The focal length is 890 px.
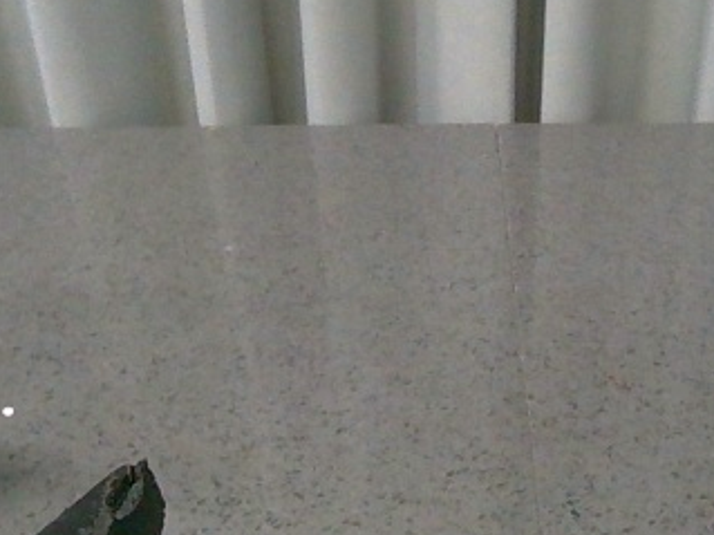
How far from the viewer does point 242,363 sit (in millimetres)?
404

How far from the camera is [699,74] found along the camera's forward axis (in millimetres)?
650

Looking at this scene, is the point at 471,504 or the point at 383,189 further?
the point at 383,189

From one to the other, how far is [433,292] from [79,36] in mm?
365

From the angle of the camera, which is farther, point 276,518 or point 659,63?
point 659,63

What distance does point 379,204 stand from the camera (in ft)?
1.789

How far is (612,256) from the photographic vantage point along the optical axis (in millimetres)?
476

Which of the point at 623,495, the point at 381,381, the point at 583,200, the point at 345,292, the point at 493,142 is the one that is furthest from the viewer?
the point at 493,142

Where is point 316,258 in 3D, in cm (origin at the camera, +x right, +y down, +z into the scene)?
(-2.1, -0.5, 48.8)

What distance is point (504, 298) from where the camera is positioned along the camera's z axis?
1.455ft

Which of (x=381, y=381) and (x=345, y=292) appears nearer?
(x=381, y=381)

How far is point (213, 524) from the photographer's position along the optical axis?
31.8 cm

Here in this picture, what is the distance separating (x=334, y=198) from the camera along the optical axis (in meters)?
0.555

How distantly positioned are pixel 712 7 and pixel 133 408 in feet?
1.601

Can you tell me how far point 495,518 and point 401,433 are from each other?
0.193 feet

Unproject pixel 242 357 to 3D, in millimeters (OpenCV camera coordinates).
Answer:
(-51, 41, 409)

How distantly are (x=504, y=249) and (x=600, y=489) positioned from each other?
191mm

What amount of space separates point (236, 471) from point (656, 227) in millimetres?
289

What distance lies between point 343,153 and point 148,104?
0.185m

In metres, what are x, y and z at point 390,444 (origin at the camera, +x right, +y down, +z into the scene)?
(0.013, 0.070, 0.350)

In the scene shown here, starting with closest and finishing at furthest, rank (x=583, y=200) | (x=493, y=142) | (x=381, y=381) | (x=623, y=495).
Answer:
(x=623, y=495) < (x=381, y=381) < (x=583, y=200) < (x=493, y=142)

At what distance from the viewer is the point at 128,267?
1.609 feet

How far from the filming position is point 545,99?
0.662 metres
